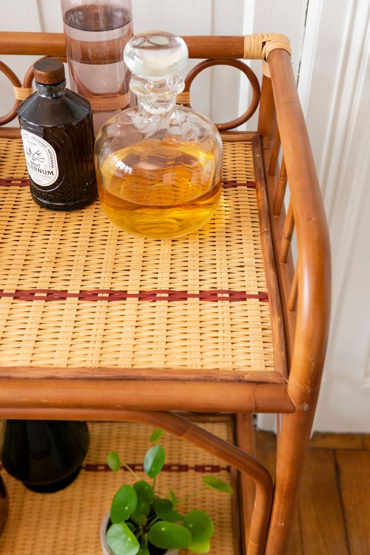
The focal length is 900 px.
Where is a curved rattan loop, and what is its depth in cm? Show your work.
Location: (233, 64)
Opposite edges: (186, 76), (259, 101)
Apparent span = √((259 − 186)² + (101 − 76)²) = 77 px
Actual span ≈ 9.8 cm
Depth = focal length × actual span ÷ apparent span = 900 × 9.8 ÷ 77 = 114.5 cm
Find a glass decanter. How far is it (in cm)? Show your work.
Location: (158, 149)
Opposite edges: (154, 31), (161, 236)
Apparent span = √((161 − 154)² + (236 − 31)²) = 205 px
Actual span ≈ 22.3 cm
Depth = focal length × actual span ÷ apparent span = 900 × 22.3 ÷ 205 = 97.9 cm
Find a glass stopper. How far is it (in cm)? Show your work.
Location: (155, 55)
Opposite edges: (123, 55), (188, 54)
Apparent span = √((188 − 123)² + (55 − 54)²) = 65 px
Actual span ≈ 6.5 cm
Depth = focal length × actual span ÷ apparent span = 900 × 6.5 ÷ 65 = 90.0 cm
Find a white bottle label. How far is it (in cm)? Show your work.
Location: (40, 159)
Opposite edges: (24, 129), (50, 184)
Apparent span = √((50 − 24)² + (184 − 129)²) = 61 px
Actual span ≈ 6.7 cm
Depth = focal length × actual span ÷ apparent span = 900 × 6.7 ÷ 61 = 98.9 cm
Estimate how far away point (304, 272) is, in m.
0.807
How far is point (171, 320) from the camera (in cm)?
93.5
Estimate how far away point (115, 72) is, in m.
1.040
